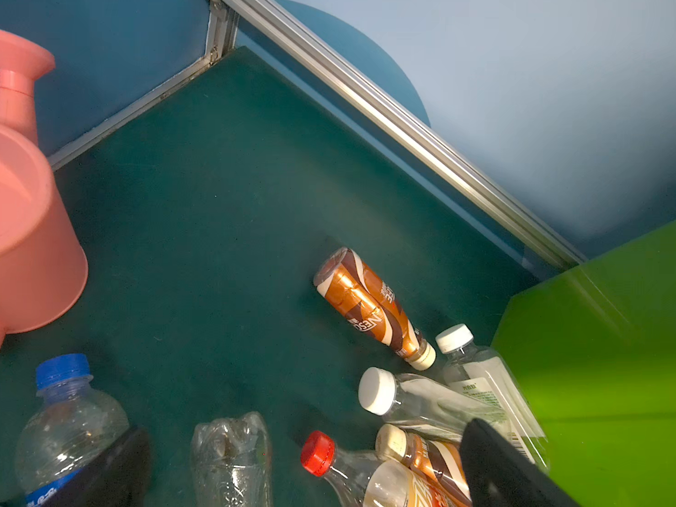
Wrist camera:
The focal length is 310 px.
If you cut out the blue cap near <69, 366> and the red-capped bottle near <368, 481> and pasted them in a row reversing their left-to-right order, which would be leftmost, the red-capped bottle near <368, 481> or the blue cap near <69, 366>?
1: the blue cap
2: the red-capped bottle
Answer: 2
Panning a tight window horizontally from the blue cap near <69, 366> toward the red-capped bottle near <368, 481>: is that a pan to the right or left?
1: left
2: right
Answer: 2
Treated as a south-up map, would the blue cap near <69, 366> lie to the south of the red-capped bottle near <368, 481>?
1: no
2: yes
Answer: 2
